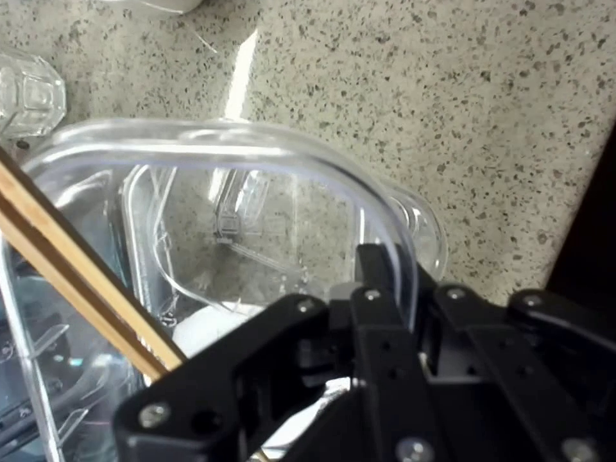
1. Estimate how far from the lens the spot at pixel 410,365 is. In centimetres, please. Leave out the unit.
9.2
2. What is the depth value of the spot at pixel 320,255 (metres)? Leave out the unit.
0.392
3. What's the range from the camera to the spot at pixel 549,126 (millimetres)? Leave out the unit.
348
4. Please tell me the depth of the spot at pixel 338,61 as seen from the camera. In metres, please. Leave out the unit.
0.362
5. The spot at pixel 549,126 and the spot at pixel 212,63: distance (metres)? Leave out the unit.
0.262
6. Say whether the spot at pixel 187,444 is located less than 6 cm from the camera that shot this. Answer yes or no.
No
